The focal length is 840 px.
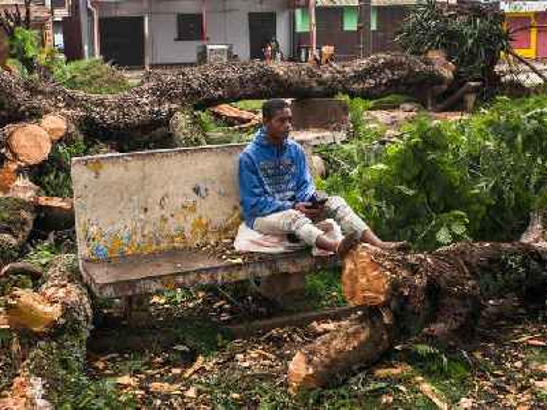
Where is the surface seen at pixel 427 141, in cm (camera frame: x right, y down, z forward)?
(119, -49, 661)

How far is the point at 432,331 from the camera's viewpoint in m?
5.42

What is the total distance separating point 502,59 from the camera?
17140 mm

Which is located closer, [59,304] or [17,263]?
[59,304]

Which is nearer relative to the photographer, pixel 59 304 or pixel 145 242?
pixel 59 304

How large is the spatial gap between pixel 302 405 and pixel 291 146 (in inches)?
83.9

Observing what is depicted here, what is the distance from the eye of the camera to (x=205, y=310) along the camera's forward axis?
616 cm

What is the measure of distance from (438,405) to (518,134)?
3139mm

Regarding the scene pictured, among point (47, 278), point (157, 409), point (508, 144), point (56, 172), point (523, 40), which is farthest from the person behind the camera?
point (523, 40)

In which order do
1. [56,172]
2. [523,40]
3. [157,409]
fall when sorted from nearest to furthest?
[157,409] < [56,172] < [523,40]

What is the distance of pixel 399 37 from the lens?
17438mm

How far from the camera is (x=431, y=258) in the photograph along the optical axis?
5432mm

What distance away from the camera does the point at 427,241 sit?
258 inches

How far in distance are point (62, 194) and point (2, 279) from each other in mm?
2389

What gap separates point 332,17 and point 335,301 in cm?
2818

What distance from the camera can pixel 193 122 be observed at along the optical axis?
10.5 metres

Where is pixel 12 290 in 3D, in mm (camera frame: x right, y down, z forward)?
(-1894, 622, 6062)

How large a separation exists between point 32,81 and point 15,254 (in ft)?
11.7

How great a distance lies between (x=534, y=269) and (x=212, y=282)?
2.28 metres

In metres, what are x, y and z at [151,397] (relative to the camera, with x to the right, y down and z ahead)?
(-0.69, 1.08, 4.71)

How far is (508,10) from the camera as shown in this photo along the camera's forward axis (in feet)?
117

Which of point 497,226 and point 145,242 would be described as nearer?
point 145,242

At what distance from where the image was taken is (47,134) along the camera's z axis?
8.66 m
